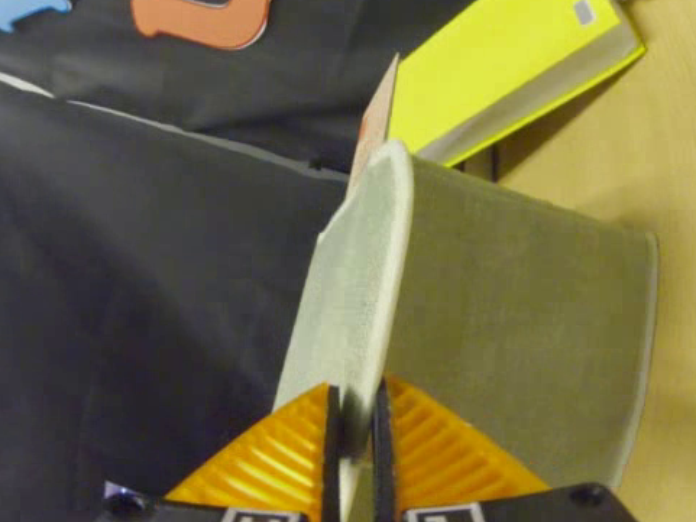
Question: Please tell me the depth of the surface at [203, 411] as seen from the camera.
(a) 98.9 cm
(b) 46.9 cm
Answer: a

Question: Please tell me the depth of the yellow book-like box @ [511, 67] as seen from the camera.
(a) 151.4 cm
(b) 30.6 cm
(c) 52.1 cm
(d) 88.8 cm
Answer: b

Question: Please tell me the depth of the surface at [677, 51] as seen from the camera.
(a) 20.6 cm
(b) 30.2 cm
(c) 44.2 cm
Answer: a

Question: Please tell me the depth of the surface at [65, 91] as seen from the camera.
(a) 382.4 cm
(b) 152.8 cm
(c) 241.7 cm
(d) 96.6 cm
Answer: d

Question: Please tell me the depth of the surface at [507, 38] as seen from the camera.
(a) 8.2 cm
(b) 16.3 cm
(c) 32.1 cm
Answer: c

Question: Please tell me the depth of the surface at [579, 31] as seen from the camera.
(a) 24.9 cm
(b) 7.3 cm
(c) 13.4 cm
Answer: a

